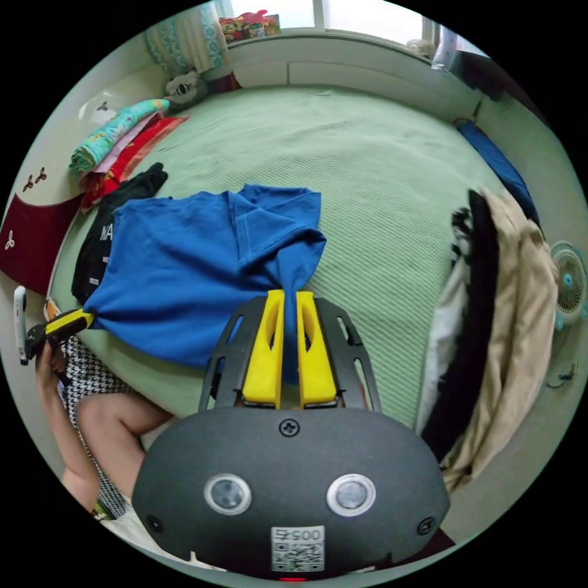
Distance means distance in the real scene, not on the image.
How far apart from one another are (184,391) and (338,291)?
0.902 ft

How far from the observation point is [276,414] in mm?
48

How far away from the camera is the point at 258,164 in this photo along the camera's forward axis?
0.30 meters

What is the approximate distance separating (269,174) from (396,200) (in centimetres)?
25.0

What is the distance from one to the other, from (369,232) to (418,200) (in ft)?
0.50

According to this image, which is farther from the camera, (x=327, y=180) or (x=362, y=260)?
(x=327, y=180)

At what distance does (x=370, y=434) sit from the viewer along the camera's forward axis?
42 millimetres

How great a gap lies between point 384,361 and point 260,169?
411 mm

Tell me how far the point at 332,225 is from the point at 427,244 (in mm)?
162

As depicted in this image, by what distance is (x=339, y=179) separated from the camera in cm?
27.7

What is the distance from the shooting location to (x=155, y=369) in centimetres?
21.9

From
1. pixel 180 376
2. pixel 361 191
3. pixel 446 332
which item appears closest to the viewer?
pixel 446 332

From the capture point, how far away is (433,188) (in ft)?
0.84

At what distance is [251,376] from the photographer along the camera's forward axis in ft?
0.22

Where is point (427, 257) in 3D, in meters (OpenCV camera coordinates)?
(0.206, -0.067, 0.222)

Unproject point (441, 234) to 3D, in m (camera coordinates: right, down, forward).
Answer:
(0.256, -0.116, 0.227)

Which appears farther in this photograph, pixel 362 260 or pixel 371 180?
pixel 371 180

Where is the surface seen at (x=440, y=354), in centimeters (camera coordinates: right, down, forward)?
(18.9, 7.2, 17.4)

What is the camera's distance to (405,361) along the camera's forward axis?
0.20 metres

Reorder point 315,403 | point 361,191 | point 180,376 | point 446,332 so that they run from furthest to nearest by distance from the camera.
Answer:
point 361,191, point 180,376, point 446,332, point 315,403

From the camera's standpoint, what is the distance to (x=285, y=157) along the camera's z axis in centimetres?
30.0

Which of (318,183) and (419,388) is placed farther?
(318,183)

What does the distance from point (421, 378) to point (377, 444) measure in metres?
0.22
